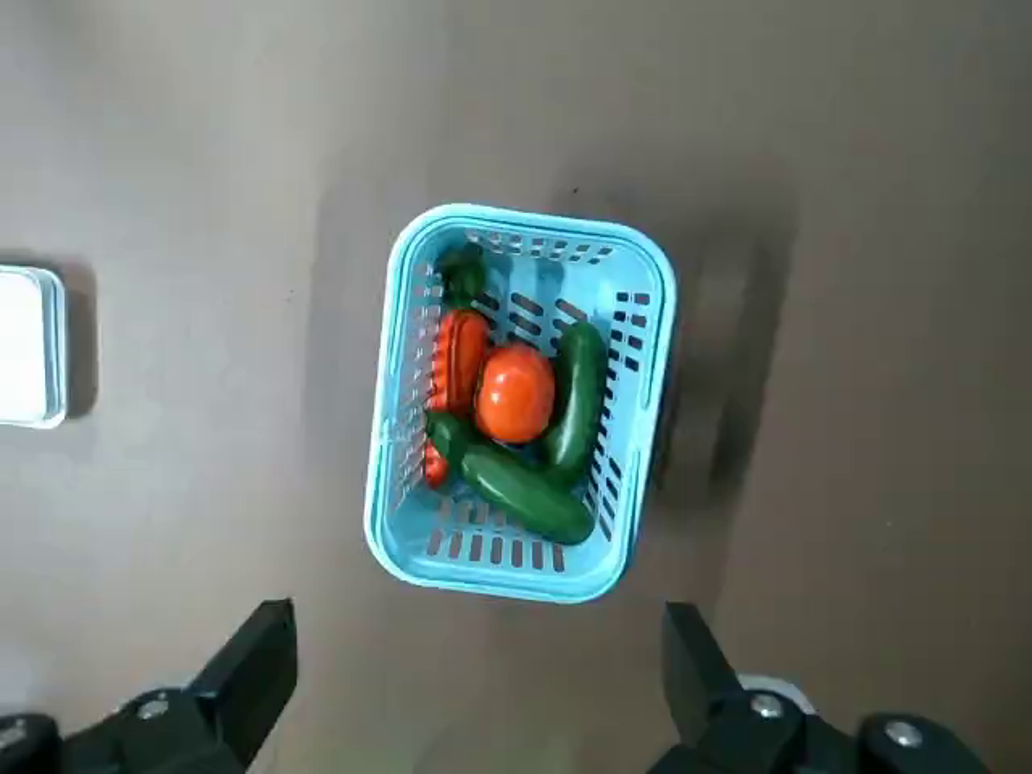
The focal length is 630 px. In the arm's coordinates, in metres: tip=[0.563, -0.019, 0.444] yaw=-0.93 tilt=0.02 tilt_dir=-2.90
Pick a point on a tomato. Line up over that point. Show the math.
Tomato: at (516, 395)
Spot straight below the gripper: (513, 396)
Error right in the image ≈ 0.003 m
Error up in the image ≈ 0.000 m
Image right, in the arm's axes = (cos(yaw), sin(yaw)) = (cos(-0.93), sin(-0.93)) = (0.598, -0.802)
Image up, in the arm's axes = (-sin(yaw), cos(yaw)) = (0.802, 0.598)
Move = error right × image right + error up × image up = 0.003 × (0.598, -0.802) + 0.000 × (0.802, 0.598) = (0.002, -0.002) m
Target = tip + move = (0.563, -0.019) + (0.002, -0.002) = (0.565, -0.021) m
Length of the move = √(0.002² + (-0.002)²) = 0.003 m
Lined up already (within 0.02 m)? 0.003 < 0.02, so yes
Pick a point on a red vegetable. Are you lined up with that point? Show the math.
Red vegetable: at (455, 365)
Spot straight below the gripper: (513, 396)
Error right in the image ≈ -0.050 m
Error up in the image ≈ 0.023 m
Image right, in the arm's axes = (cos(yaw), sin(yaw)) = (cos(-0.93), sin(-0.93)) = (0.598, -0.802)
Image up, in the arm's axes = (-sin(yaw), cos(yaw)) = (0.802, 0.598)
Move = error right × image right + error up × image up = -0.050 × (0.598, -0.802) + 0.023 × (0.802, 0.598) = (-0.011, 0.054) m
Target = tip + move = (0.563, -0.019) + (-0.011, 0.054) = (0.552, 0.035) m
Length of the move = √((-0.011)² + 0.054²) = 0.055 m
Lined up (within 0.02 m)? 0.055 ≥ 0.02, so no
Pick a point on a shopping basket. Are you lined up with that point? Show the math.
Shopping basket: at (520, 573)
Spot straight below the gripper: (513, 396)
Error right in the image ≈ 0.005 m
Error up in the image ≈ -0.126 m
Image right, in the arm's axes = (cos(yaw), sin(yaw)) = (cos(-0.93), sin(-0.93)) = (0.598, -0.802)
Image up, in the arm's axes = (-sin(yaw), cos(yaw)) = (0.802, 0.598)
Move = error right × image right + error up × image up = 0.005 × (0.598, -0.802) + (-0.126) × (0.802, 0.598) = (-0.098, -0.079) m
Target = tip + move = (0.563, -0.019) + (-0.098, -0.079) = (0.465, -0.098) m
Length of the move = √((-0.098)² + (-0.079)²) = 0.126 m
Lined up (within 0.02 m)? 0.126 ≥ 0.02, so no
